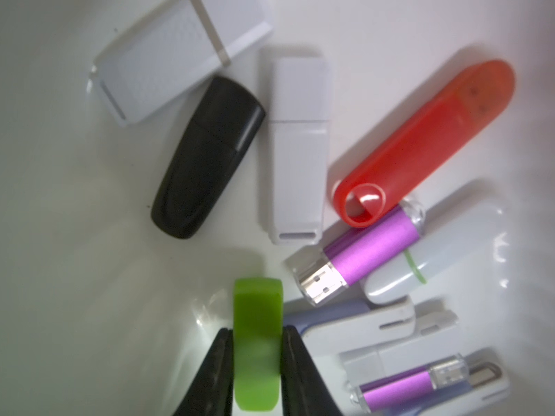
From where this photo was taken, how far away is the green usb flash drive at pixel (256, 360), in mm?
Approximately 86 millimetres.
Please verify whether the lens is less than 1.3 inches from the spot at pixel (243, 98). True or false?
false
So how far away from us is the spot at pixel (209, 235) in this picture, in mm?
Estimated at 90 millimetres.
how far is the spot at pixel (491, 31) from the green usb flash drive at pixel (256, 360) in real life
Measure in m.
Roughly 0.124 metres in a straight line.
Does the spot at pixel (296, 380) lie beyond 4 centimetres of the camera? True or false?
true
